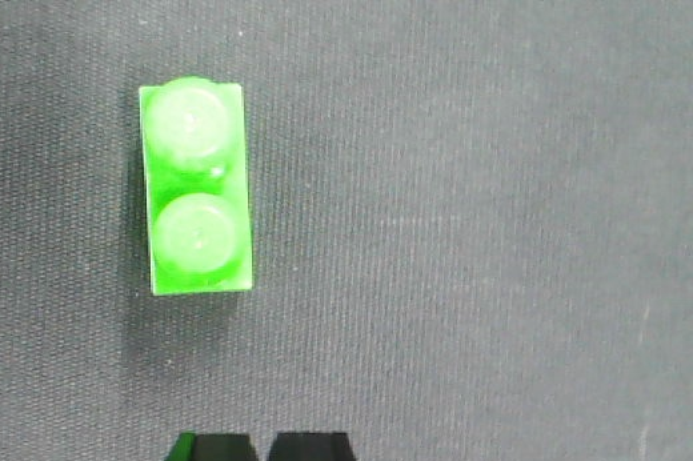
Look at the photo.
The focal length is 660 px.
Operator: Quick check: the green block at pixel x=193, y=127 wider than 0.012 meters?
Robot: yes
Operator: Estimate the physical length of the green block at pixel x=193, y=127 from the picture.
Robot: 0.06 meters
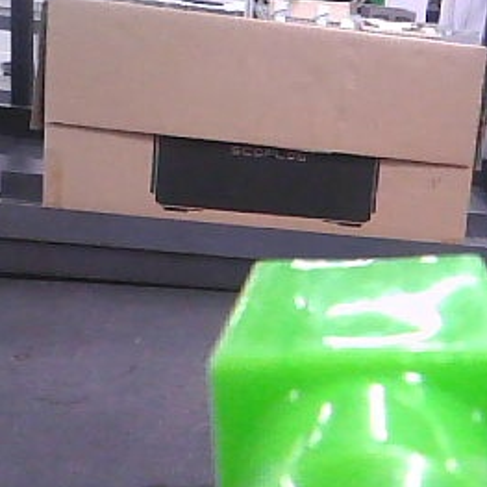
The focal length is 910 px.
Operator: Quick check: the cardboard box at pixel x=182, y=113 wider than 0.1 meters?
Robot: yes
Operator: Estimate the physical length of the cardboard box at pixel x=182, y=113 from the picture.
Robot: 0.45 meters
